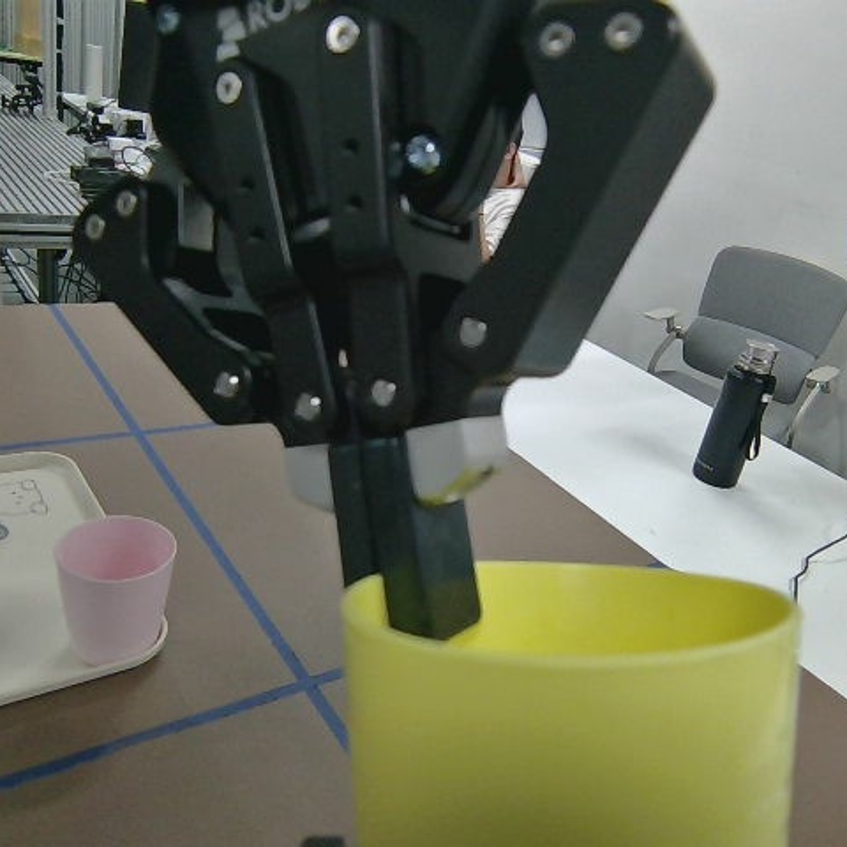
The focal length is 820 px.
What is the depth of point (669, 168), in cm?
13.9
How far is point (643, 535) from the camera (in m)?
1.089
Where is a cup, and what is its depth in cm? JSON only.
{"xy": [614, 704], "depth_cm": 11.6}
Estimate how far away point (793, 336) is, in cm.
257.8
